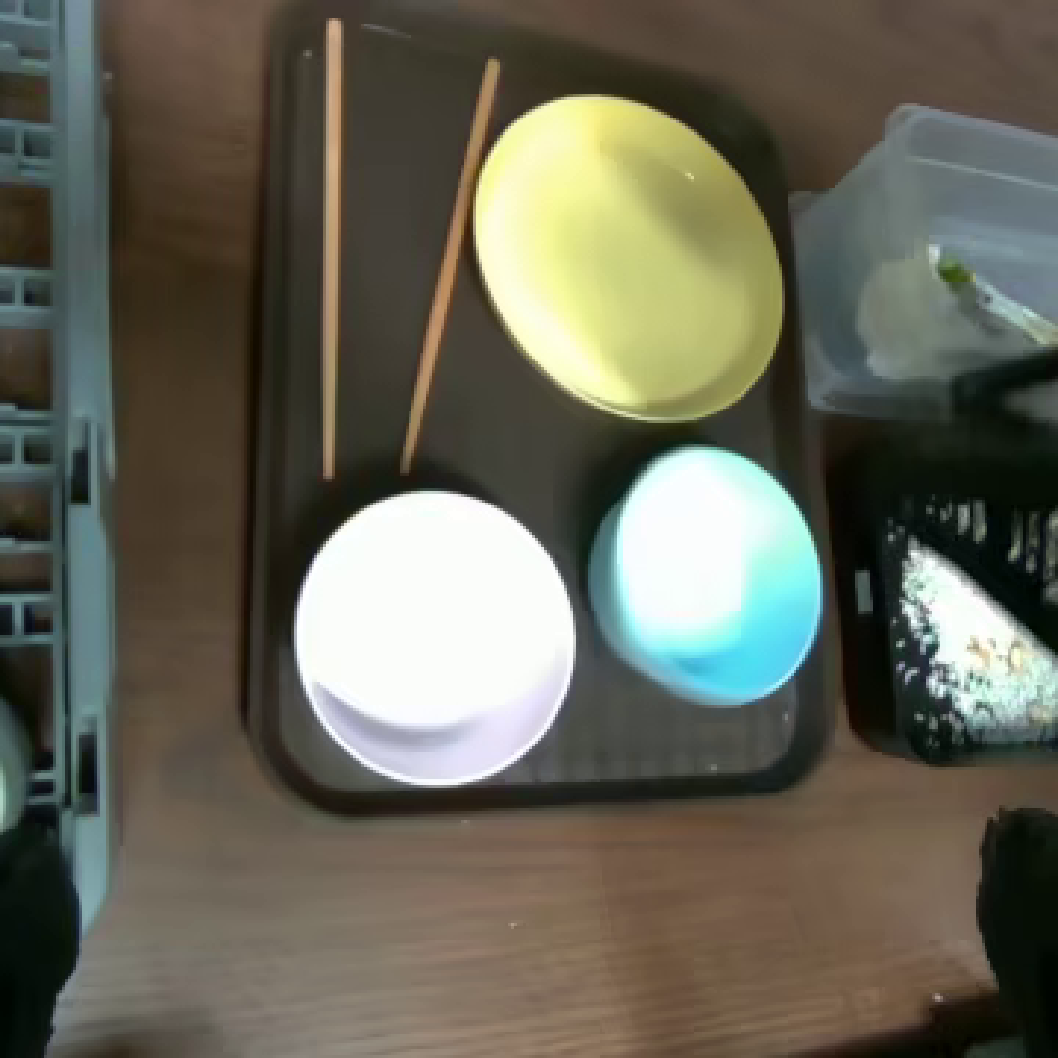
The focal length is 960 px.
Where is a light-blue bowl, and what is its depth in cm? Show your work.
Position in the image: (703, 556)
Edge pixels: (647, 676), (775, 483)
Apparent span = √((775 − 647)² + (676 − 483)²) = 232 px
Actual span ≈ 11.5 cm
Distance from the camera = focal length × actual span ÷ apparent span = 960 × 11.5 ÷ 232 = 47.6 cm
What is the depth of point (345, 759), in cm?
41.1
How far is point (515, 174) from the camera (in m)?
0.50
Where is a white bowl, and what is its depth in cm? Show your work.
Position in the image: (436, 627)
Edge pixels: (434, 492), (434, 783)
Apparent span = 783 − 492 = 291 px
Actual span ≈ 12.0 cm
Distance from the camera = focal length × actual span ÷ apparent span = 960 × 12.0 ÷ 291 = 39.6 cm
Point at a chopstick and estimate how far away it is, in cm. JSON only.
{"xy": [489, 83], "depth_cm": 50.8}
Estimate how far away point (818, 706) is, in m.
0.51
